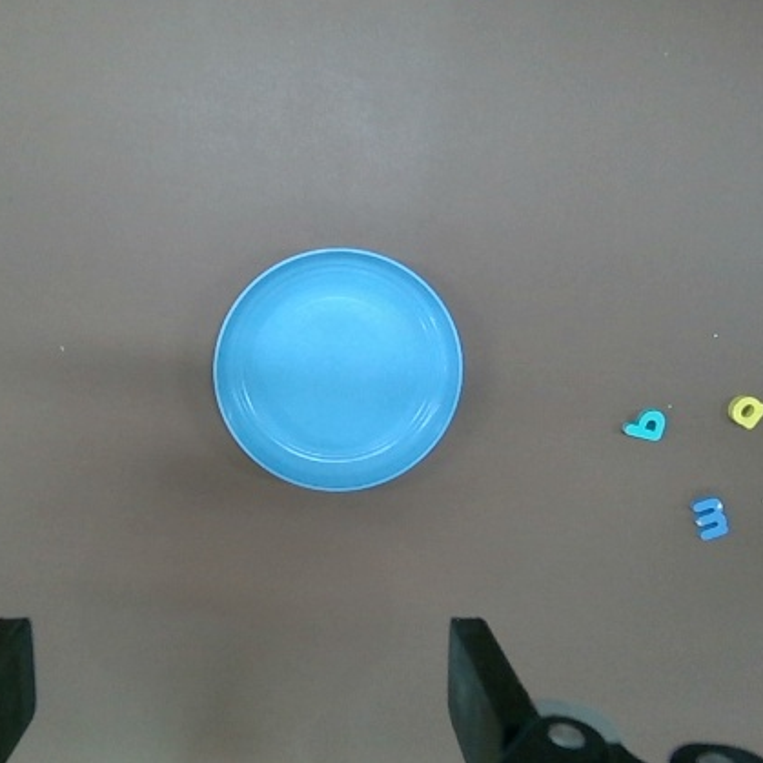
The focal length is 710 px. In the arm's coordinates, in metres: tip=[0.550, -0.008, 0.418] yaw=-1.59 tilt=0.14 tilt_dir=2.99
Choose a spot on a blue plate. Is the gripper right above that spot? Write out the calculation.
Blue plate: pixel (337, 357)
Where the gripper would land: (284, 327)
Error right in the picture: about 0.042 m
Error up in the picture: about -0.025 m
Picture right, in the arm's axes = (cos(yaw), sin(yaw)) = (cos(-1.59), sin(-1.59)) = (-0.019, -1.000)
Picture up, in the arm's axes = (-sin(yaw), cos(yaw)) = (1.000, -0.019)
Move = error right * picture right + error up * picture up = 0.042 * (-0.019, -1.000) + (-0.025) * (1.000, -0.019) = (-0.026, -0.042) m
New position = tip + move = (0.550, -0.008) + (-0.026, -0.042) = (0.524, -0.050) m
Distance to move = sqrt((-0.026)^2 + (-0.042)^2) = 0.049 m
Lined up (within 0.02 m)? 0.049 >= 0.02, so no
